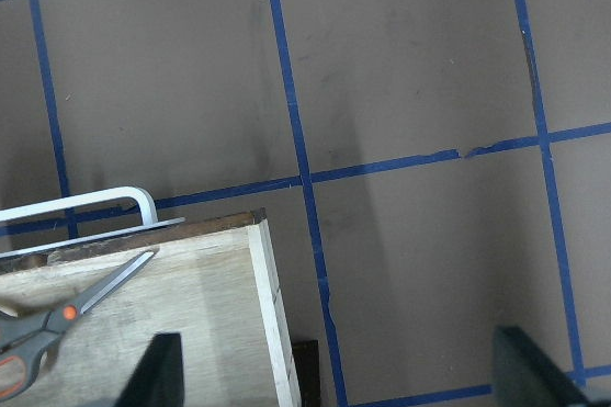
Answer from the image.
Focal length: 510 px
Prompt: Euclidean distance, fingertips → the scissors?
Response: Approx. 12.0 in.

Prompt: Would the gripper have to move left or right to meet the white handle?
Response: Left.

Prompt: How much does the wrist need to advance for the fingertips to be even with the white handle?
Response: Approx. 8.3 in.

